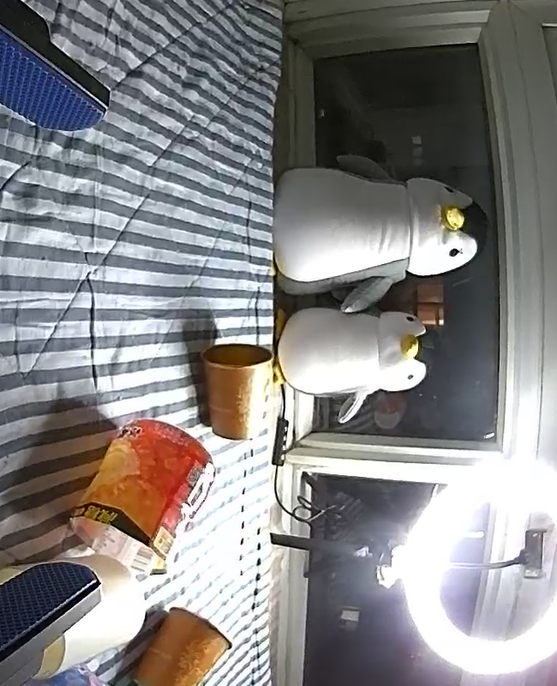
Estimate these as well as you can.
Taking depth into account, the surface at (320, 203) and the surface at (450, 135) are 27.5 centimetres apart.
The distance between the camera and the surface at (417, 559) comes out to 65.2 centimetres.
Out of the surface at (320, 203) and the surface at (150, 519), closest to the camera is the surface at (150, 519).
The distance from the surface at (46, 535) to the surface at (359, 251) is 50.8 centimetres.
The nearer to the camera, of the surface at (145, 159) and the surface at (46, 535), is the surface at (46, 535).
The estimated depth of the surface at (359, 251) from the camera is 67.9 centimetres.
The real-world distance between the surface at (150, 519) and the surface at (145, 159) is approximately 30.4 centimetres.
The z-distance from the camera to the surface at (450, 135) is 76.5 centimetres.
